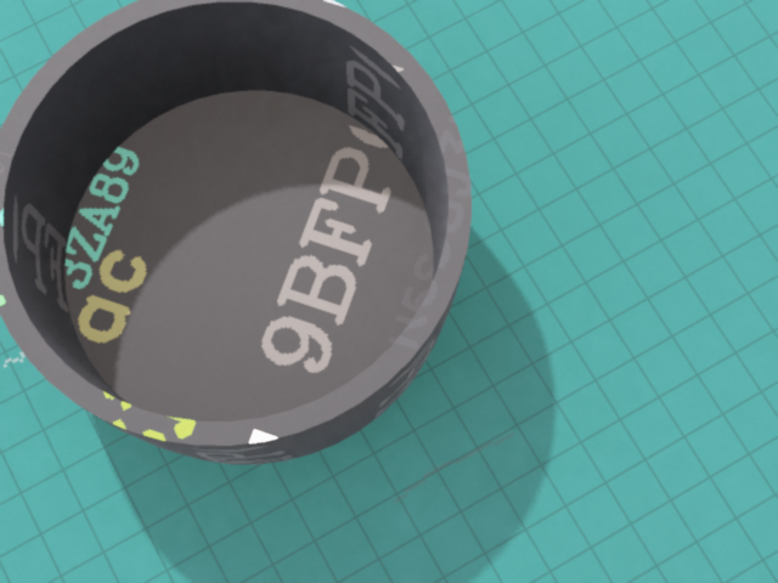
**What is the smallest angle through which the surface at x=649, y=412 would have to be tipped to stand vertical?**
90 deg.

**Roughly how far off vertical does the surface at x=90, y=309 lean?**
90 deg.

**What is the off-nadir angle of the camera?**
16 deg.

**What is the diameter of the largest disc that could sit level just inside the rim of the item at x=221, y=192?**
9 centimeters.

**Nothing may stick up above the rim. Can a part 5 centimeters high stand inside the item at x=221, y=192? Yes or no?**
No.

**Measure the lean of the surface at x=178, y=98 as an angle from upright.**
6 deg.

